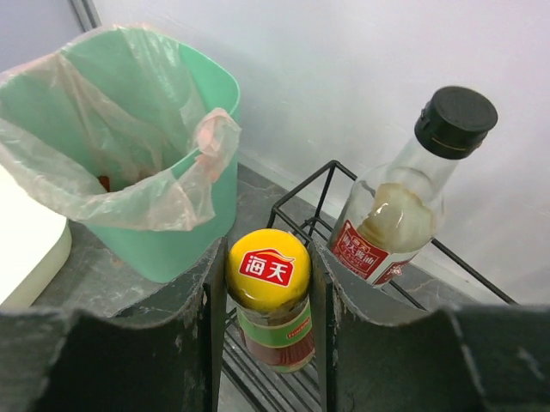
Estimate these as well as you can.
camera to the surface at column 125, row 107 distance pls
44.0 cm.
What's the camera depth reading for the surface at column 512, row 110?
33.1 cm.
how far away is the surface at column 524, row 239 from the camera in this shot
43.0 cm.
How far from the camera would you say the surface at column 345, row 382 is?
7.2 cm.
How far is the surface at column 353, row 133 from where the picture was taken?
46.9 cm.
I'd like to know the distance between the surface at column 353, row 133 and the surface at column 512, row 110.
18.7 cm.
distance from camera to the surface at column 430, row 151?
16.8 cm.
